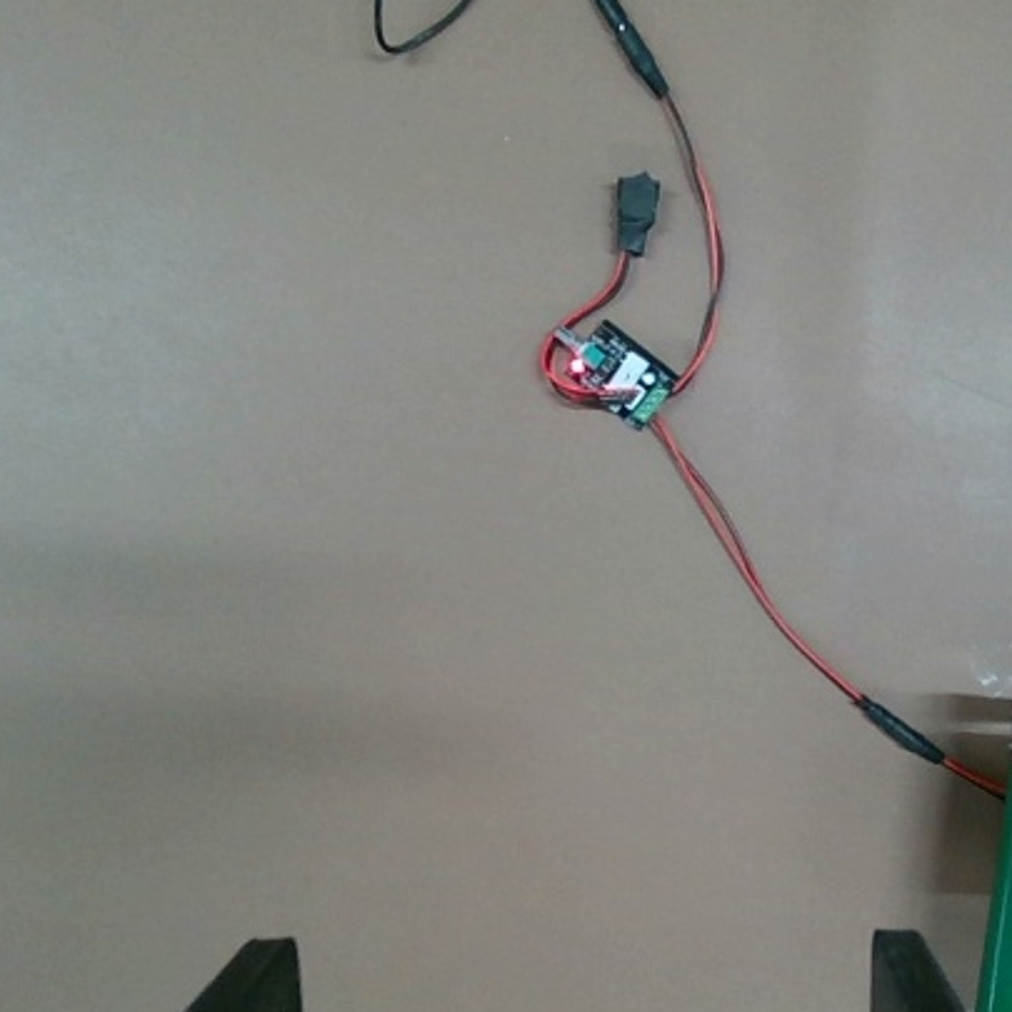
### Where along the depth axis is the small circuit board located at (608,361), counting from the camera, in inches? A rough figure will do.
19 inches

